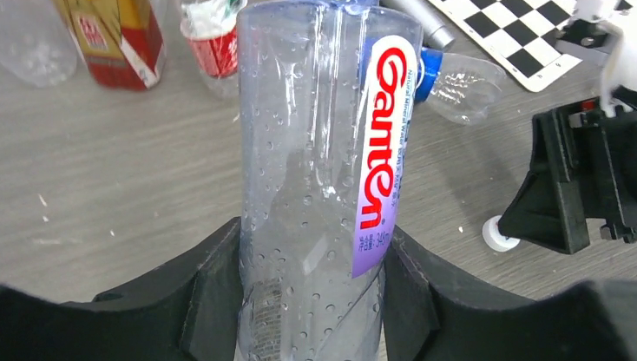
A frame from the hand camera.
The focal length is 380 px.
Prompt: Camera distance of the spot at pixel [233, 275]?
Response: 12.0 cm

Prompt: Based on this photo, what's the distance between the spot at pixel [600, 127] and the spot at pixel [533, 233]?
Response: 9.5 cm

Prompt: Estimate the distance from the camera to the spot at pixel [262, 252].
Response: 11.4 cm

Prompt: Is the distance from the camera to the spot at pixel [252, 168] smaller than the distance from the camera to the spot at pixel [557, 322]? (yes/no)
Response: No

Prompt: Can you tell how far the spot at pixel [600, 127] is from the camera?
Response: 23.4 cm

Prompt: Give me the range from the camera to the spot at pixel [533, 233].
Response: 29.3 cm

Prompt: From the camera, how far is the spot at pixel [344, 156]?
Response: 10.2 cm

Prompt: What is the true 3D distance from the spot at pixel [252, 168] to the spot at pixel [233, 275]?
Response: 3.6 cm

